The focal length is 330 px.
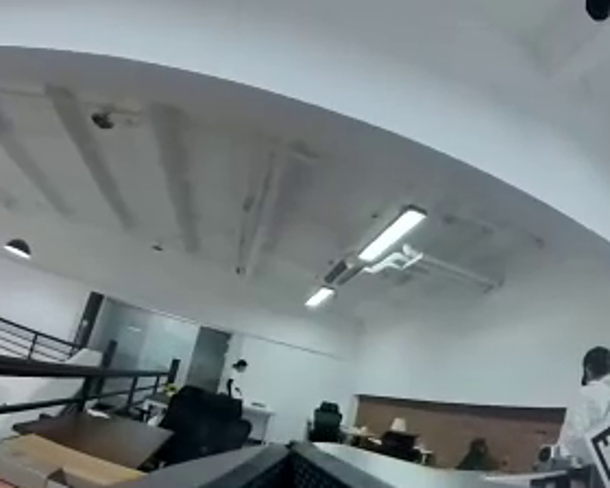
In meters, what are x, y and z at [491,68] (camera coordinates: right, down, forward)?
(0.998, -0.951, 1.563)

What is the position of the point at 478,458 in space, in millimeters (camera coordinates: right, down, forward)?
(1815, 2144, 2757)

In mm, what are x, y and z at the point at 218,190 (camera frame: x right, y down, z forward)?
(-1183, -753, 4447)

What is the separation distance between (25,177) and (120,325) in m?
3.437

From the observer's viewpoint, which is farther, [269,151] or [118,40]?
[269,151]

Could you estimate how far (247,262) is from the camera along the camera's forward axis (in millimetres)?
5816

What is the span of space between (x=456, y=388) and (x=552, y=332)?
1413 millimetres

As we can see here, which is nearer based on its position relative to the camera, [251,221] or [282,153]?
[282,153]

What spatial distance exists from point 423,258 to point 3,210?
8.401 m

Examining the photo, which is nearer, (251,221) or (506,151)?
(506,151)

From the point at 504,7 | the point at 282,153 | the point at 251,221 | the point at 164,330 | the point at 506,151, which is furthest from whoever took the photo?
the point at 164,330

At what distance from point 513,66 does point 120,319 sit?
7.177 metres

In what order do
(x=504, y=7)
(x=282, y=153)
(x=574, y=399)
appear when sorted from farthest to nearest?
(x=282, y=153) > (x=574, y=399) > (x=504, y=7)

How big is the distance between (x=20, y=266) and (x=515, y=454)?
8.687 m

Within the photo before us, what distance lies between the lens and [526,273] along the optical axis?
3.104 meters

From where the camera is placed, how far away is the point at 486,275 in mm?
3588

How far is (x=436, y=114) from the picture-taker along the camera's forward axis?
4.176 feet

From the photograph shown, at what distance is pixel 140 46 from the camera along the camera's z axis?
41.69 inches

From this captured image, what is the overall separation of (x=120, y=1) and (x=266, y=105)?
0.889m

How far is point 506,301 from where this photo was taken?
324.9 centimetres

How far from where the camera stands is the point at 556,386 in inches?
90.04

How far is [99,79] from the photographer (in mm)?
1106

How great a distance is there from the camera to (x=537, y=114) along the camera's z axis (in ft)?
4.999
